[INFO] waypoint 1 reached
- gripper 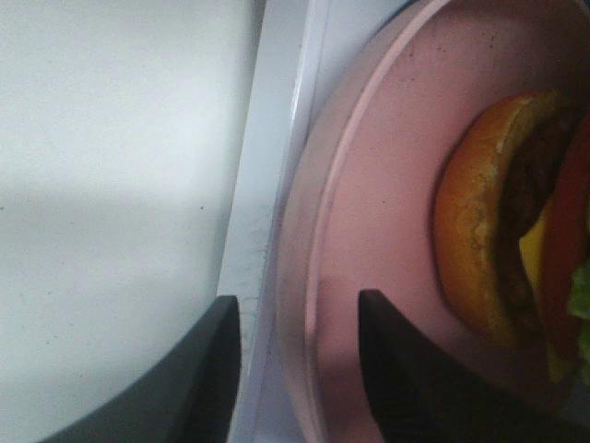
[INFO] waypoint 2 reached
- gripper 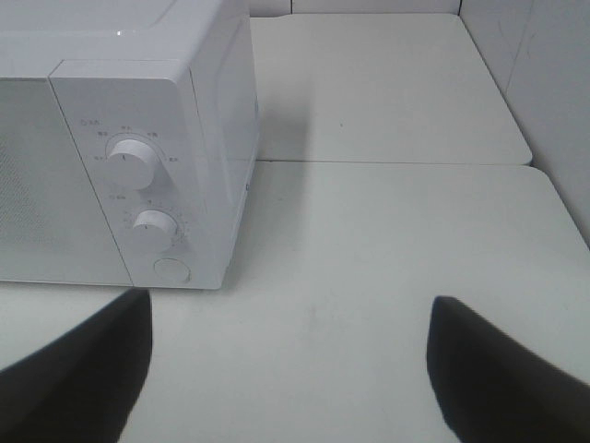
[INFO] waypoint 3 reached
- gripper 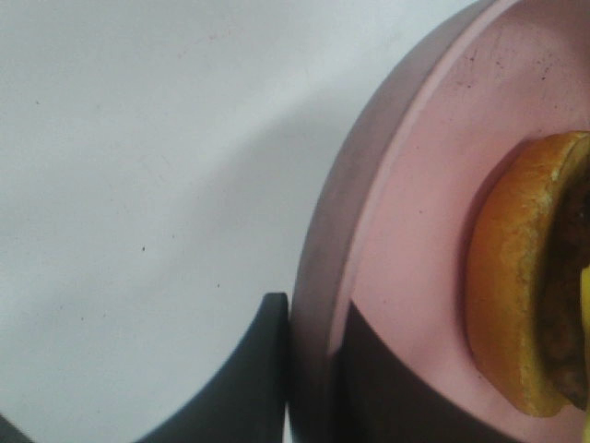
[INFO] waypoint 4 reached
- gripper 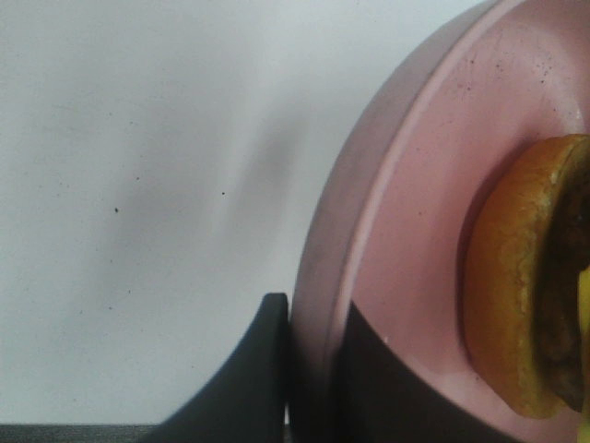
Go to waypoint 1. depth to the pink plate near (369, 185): 17cm
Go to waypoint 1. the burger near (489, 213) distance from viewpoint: 17cm
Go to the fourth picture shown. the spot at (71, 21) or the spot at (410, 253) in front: the spot at (410, 253)
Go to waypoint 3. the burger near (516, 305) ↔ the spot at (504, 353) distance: 2cm
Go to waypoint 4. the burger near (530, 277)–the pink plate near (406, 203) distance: 5cm
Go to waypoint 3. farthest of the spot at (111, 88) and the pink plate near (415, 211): the spot at (111, 88)
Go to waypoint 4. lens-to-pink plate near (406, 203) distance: 14cm
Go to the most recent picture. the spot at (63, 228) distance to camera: 21cm
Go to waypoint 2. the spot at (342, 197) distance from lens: 59cm
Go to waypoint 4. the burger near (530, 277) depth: 14cm
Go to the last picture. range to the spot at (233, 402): 7cm
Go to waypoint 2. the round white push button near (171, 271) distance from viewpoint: 46cm
